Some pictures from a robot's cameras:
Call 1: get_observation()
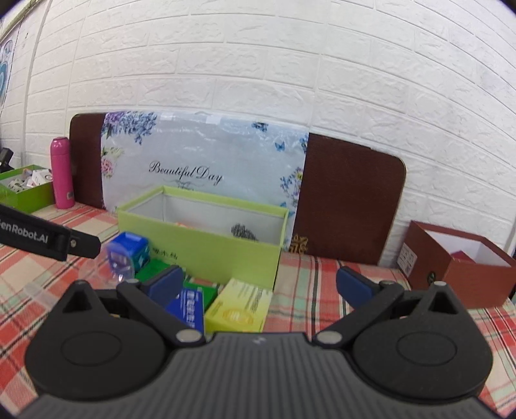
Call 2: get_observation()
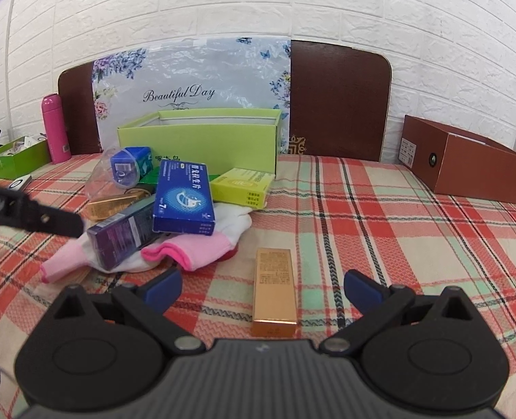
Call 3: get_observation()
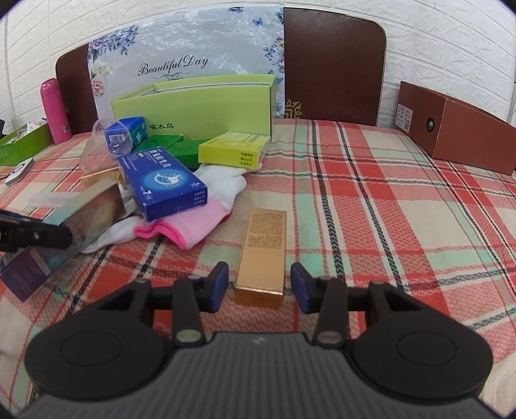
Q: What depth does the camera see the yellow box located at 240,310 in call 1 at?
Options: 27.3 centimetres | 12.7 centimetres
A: 27.3 centimetres
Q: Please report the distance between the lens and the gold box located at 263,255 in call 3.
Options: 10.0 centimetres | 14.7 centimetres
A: 14.7 centimetres
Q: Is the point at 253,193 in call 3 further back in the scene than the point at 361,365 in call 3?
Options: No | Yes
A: Yes
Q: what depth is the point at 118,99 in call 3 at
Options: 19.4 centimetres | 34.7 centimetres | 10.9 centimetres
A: 34.7 centimetres
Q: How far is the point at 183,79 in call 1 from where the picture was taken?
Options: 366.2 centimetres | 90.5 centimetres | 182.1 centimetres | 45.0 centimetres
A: 45.0 centimetres
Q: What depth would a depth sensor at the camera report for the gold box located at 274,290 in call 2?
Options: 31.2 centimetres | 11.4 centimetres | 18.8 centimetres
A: 18.8 centimetres
